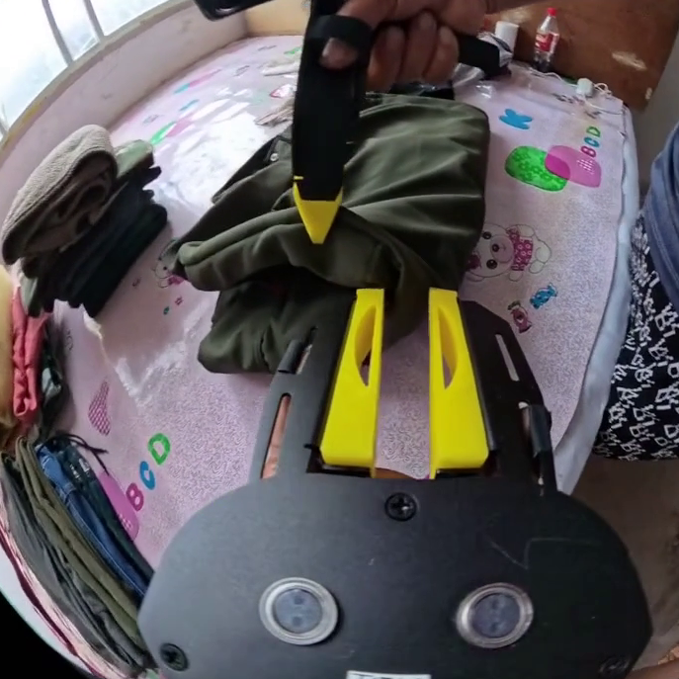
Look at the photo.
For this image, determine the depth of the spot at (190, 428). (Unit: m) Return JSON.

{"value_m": 0.378}

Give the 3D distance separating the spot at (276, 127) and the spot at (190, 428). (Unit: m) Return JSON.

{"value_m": 0.694}

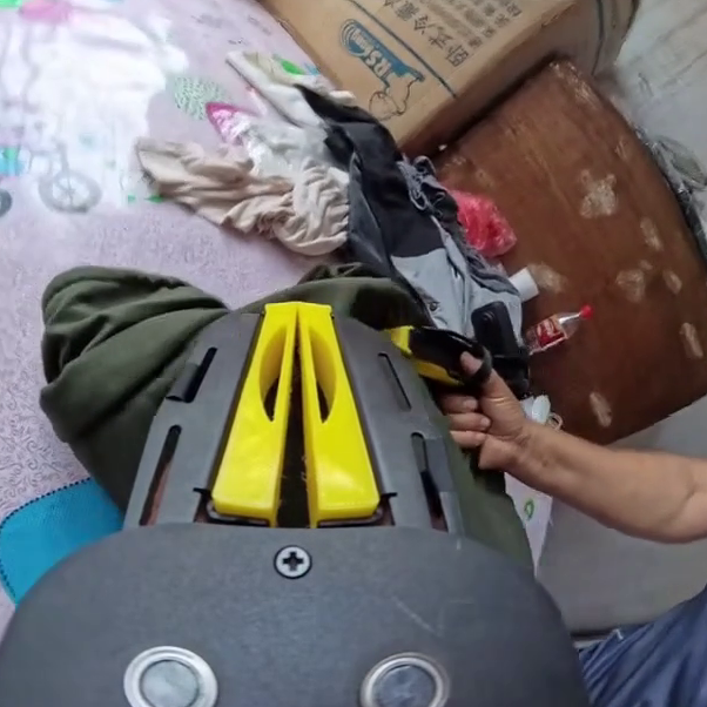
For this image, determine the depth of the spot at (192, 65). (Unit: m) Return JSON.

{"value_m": 0.402}

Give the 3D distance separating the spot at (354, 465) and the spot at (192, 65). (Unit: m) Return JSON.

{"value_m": 0.697}

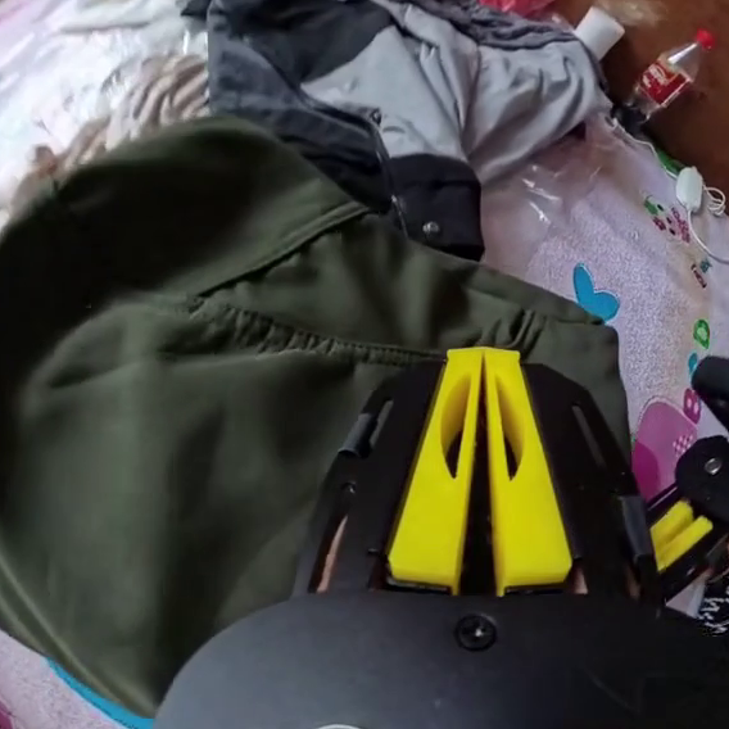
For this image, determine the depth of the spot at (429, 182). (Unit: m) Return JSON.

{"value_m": 0.242}

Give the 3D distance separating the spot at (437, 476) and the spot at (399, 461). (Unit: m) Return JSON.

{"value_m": 0.010}

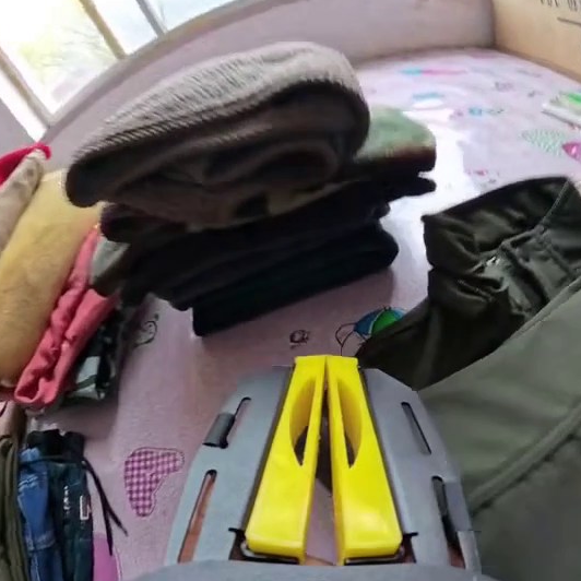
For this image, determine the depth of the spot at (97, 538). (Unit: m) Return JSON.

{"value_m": 0.276}

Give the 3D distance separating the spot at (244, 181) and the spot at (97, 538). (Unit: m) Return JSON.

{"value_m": 0.470}

